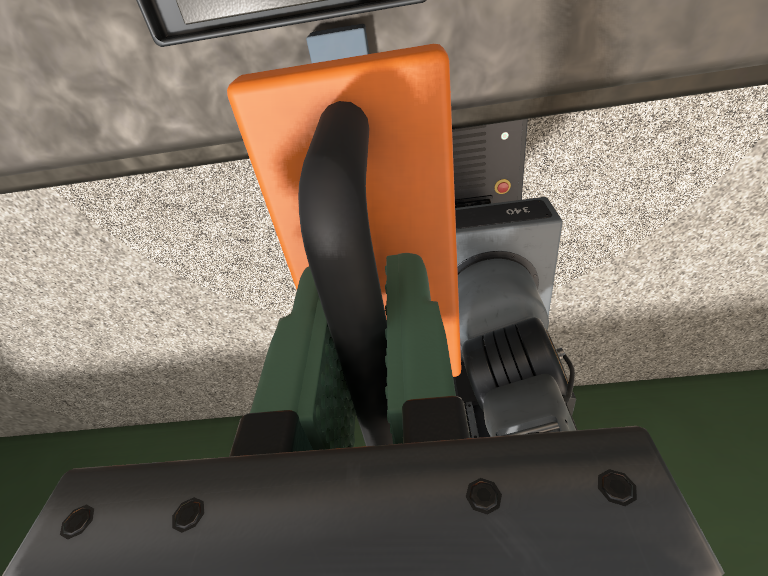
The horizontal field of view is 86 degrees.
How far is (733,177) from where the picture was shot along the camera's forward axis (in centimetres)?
150.3

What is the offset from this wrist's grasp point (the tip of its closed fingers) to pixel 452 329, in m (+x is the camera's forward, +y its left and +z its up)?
(0.034, -0.031, -0.011)

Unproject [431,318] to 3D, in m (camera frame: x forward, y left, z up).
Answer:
(0.095, -0.011, -0.007)

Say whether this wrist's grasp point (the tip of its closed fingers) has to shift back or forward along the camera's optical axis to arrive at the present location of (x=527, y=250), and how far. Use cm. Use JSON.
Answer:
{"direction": "forward", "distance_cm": 51.1}

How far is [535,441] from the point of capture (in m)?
0.063

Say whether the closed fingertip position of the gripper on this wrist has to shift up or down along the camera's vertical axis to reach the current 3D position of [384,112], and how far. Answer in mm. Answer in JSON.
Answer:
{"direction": "up", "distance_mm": 53}

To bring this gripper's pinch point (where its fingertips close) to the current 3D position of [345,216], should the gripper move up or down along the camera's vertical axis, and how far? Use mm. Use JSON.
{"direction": "up", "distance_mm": 19}

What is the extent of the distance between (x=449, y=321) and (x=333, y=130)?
0.092m

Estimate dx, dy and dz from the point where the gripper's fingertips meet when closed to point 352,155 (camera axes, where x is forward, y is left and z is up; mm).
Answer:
(-45, 3, 33)

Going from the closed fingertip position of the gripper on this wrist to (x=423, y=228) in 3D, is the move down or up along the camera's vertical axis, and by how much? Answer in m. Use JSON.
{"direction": "up", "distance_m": 0.025}

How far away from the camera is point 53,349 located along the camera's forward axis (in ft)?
6.754

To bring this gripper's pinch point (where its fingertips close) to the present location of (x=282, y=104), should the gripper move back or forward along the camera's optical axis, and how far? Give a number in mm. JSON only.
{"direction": "back", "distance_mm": 20}

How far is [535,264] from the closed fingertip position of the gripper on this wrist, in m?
0.583

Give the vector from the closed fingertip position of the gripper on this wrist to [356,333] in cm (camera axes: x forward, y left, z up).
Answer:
(-3.8, 0.2, -0.5)

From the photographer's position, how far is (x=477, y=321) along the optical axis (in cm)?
59.8

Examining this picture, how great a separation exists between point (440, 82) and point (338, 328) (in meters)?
0.069

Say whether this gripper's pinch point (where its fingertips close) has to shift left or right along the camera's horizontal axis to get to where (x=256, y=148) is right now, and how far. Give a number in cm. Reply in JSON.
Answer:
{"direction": "left", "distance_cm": 3.3}

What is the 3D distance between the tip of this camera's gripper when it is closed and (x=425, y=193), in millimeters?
39

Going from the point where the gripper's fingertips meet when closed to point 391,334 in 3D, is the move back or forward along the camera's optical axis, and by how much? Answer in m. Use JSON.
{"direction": "back", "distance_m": 0.037}

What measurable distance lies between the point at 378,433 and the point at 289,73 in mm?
101
